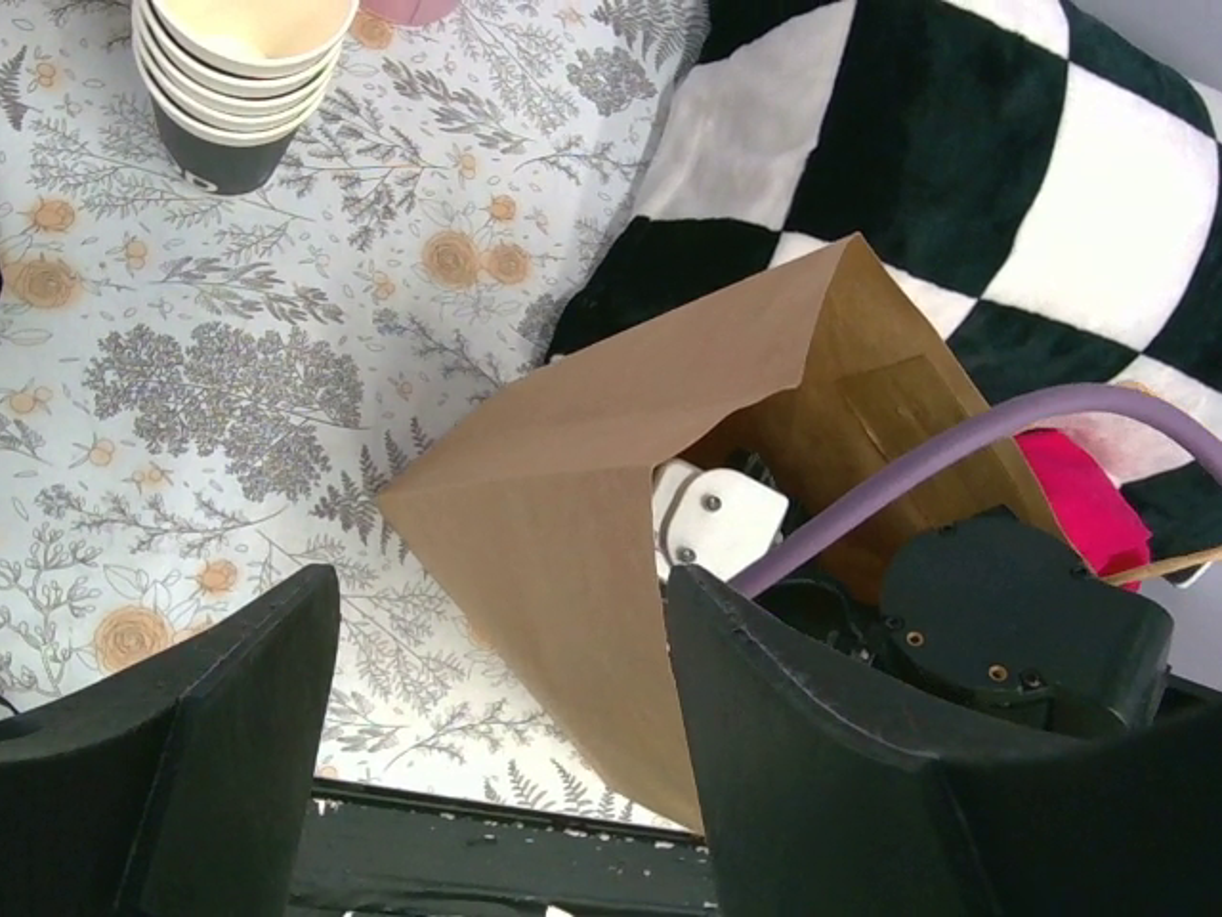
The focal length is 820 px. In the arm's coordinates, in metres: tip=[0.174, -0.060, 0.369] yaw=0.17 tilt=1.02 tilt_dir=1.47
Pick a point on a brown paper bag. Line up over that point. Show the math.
Brown paper bag: pixel (799, 371)
Going straight down, the gripper lands at: (265, 549)
Gap right in the image ≈ 0.110 m
Gap up in the image ≈ 0.054 m
Image right, in the arm's axes = (cos(yaw), sin(yaw)) = (cos(0.17), sin(0.17)) = (0.986, 0.169)
Image up, in the arm's axes = (-sin(yaw), cos(yaw)) = (-0.169, 0.986)
Move = gap right * image right + gap up * image up = 0.110 * (0.986, 0.169) + 0.054 * (-0.169, 0.986) = (0.099, 0.072) m
New position = tip + move = (0.174, -0.060) + (0.099, 0.072) = (0.273, 0.012) m
Length of the move = sqrt(0.099^2 + 0.072^2) = 0.122 m
Lined up already (within 0.02 m)? 0.122 >= 0.02, so no
